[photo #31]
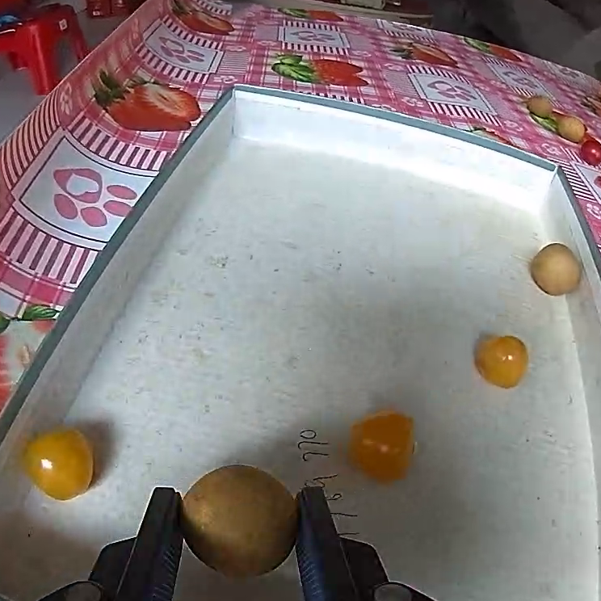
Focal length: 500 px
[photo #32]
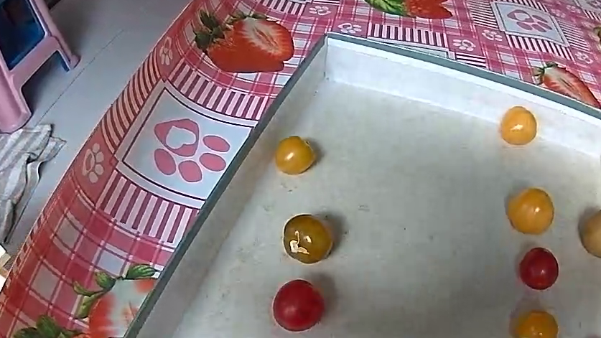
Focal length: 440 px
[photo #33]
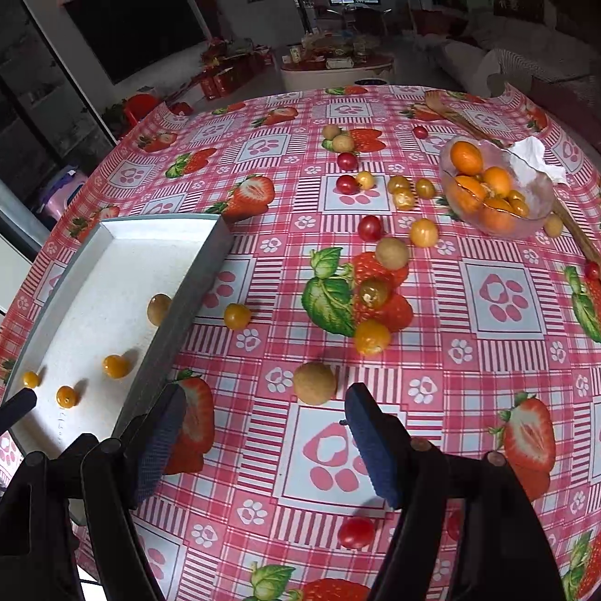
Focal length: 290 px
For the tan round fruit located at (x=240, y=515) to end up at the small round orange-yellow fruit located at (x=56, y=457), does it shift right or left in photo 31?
Left.
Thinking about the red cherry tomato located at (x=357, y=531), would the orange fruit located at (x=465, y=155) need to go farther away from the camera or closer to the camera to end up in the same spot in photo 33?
Closer.
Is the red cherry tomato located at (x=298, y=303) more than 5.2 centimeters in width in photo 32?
No.
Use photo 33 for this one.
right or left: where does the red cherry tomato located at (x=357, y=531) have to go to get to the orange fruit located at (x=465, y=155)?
Right.
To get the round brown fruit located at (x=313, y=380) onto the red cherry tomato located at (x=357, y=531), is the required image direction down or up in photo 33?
Down.
